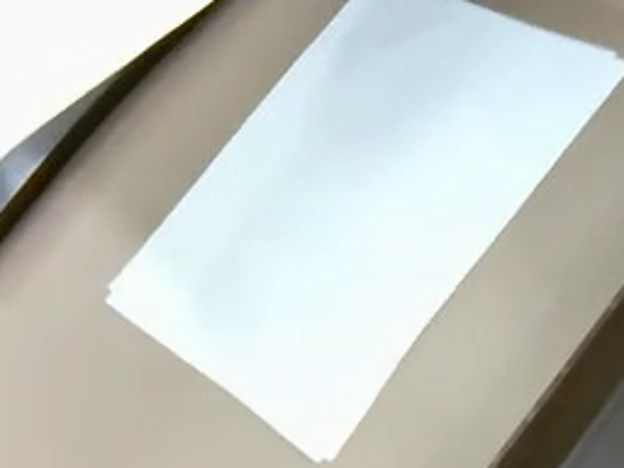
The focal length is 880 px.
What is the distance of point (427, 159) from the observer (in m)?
0.523

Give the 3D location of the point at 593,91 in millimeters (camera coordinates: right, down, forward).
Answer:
(164, -87, 500)

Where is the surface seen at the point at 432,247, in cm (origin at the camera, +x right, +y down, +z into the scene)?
(6.7, 0.7, 48.8)

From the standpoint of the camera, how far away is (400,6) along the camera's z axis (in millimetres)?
608

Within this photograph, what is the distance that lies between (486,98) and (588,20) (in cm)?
8.6

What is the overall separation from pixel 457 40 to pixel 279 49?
0.450 feet

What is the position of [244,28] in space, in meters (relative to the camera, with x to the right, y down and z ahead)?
(-0.055, -0.157, 0.668)

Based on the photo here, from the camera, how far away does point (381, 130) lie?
1.806ft

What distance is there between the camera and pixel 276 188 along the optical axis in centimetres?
56.2

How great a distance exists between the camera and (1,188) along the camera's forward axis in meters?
0.684

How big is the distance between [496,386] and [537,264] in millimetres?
72

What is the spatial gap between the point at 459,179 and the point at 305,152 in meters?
0.111

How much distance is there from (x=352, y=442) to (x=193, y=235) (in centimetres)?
19.2

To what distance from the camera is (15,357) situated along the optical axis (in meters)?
0.592

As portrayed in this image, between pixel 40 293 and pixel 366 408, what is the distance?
279mm

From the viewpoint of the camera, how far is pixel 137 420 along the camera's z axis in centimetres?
51.5

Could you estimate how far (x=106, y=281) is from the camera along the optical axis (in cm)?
58.7

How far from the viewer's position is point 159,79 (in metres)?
0.677
